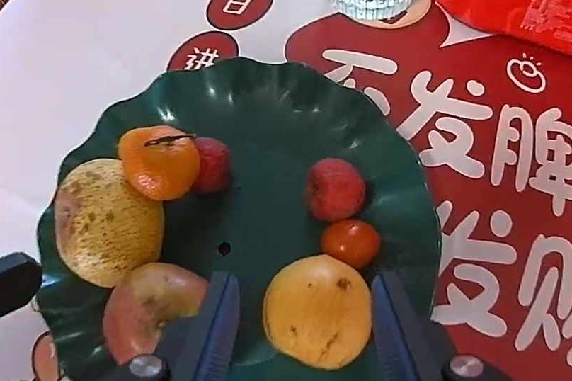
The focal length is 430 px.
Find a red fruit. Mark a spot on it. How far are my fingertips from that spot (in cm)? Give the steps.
Where the fingertips would meet: at (307, 290), depth ≈ 12.9 cm
Red fruit: at (335, 186), depth ≈ 23.0 cm
Ahead = object depth - fingertip depth = 23.0 - 12.9 = 10.1 cm
Right of the fingertips ≈ 1.6 cm
Down from the fingertips ≈ -2.8 cm
Total distance = sqrt(ahead^2 + right^2 + down^2) = sqrt(10.1^2 + 1.6^2 + (-2.8)^2) = 10.6 cm
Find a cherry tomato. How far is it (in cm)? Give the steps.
Position in the image: (351, 241)
Opposite edges: (326, 228), (376, 253)
Apparent size = sqrt((376 - 326)^2 + (253 - 228)^2) = 56 px
Physical size ≈ 3.0 cm
Distance = focal length * physical size / apparent size = 430 * 3.0 / 56 = 23.0 cm
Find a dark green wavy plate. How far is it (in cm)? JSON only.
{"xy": [280, 116], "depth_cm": 27.2}
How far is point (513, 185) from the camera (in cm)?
25.8
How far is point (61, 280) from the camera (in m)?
0.232
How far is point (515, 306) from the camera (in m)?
0.226
